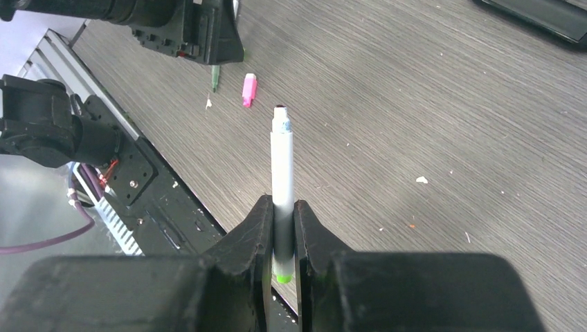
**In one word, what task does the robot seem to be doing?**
Grasping

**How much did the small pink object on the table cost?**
The photo doesn't show its price, so I can't tell.

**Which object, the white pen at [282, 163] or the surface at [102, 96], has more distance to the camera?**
surface at [102, 96]

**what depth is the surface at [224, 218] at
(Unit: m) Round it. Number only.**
0.37

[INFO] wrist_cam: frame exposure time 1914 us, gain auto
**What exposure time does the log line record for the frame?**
The log records an exposure time of 1914 us.

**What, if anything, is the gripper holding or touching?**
It is holding a white pen-like object with a bright green end.

